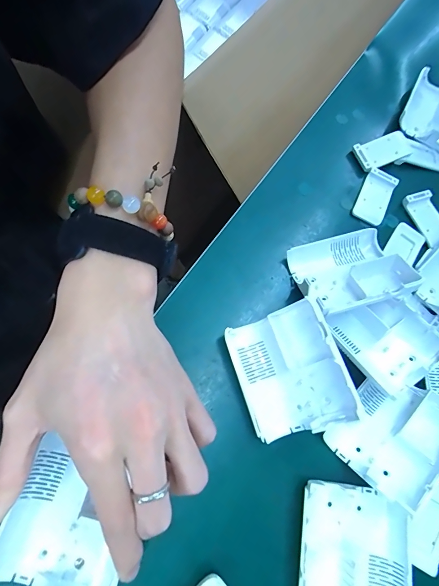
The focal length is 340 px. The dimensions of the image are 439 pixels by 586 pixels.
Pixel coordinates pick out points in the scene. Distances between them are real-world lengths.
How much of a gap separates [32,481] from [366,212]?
325mm

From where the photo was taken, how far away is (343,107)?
0.35 meters

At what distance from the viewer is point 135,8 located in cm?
20.0

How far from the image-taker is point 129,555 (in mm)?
175

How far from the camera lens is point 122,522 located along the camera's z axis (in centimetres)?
16.8

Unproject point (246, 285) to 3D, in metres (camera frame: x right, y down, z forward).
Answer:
(0.022, -0.006, 0.270)

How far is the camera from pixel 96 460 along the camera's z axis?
6.15 inches

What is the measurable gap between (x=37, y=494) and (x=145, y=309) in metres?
0.12

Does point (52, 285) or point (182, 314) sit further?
point (52, 285)

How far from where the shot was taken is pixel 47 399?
0.567ft

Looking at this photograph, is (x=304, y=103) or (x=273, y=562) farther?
(x=304, y=103)

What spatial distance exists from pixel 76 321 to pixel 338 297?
19.1 centimetres

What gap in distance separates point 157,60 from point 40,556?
0.32 metres

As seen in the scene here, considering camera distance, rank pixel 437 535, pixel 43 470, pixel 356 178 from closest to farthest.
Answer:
1. pixel 43 470
2. pixel 437 535
3. pixel 356 178

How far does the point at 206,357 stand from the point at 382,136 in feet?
0.94

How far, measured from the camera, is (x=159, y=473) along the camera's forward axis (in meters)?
0.17

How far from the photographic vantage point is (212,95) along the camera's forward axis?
0.45 meters

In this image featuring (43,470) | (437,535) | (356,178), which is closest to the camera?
(43,470)

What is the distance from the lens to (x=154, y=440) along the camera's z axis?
17.2cm

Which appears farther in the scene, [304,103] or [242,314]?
[304,103]

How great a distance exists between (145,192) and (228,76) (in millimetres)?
314

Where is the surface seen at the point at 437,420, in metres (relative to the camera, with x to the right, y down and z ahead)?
(0.155, 0.091, 0.239)

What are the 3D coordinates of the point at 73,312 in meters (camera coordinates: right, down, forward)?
(-0.081, 0.011, 0.186)
